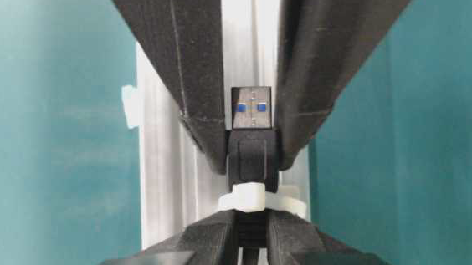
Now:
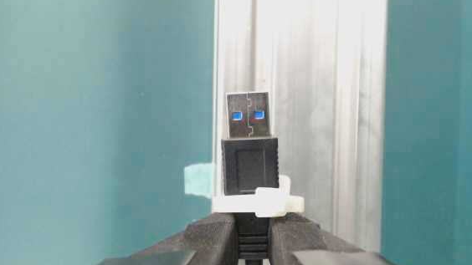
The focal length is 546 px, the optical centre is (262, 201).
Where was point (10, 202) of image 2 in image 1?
out of view
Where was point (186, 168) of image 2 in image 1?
out of view
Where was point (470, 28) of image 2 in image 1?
out of view
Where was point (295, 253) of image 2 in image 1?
moved
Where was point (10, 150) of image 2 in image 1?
out of view
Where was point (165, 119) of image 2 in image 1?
out of view
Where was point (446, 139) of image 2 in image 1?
out of view
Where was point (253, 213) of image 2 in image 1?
moved
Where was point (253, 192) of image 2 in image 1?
moved
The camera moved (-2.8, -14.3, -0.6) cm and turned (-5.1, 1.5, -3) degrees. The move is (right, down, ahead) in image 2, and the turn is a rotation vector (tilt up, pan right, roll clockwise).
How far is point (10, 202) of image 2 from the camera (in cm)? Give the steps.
Same point in image 1: out of view, so can't triangulate
Depth by eye ≈ 19.9 cm
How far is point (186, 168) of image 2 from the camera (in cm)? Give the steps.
Same point in image 1: out of view, so can't triangulate
Depth by eye ≈ 20.9 cm
